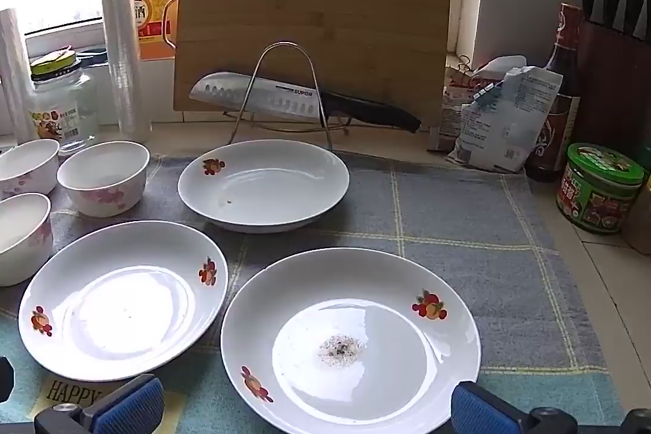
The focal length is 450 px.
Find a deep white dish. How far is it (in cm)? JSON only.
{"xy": [348, 347], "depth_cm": 33.1}
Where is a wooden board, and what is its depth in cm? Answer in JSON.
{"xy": [365, 5], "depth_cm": 48.5}
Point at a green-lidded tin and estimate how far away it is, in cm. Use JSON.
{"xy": [599, 187], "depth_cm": 42.6}
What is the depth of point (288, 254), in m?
0.419
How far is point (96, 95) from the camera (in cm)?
63.2
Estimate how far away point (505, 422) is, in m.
0.096
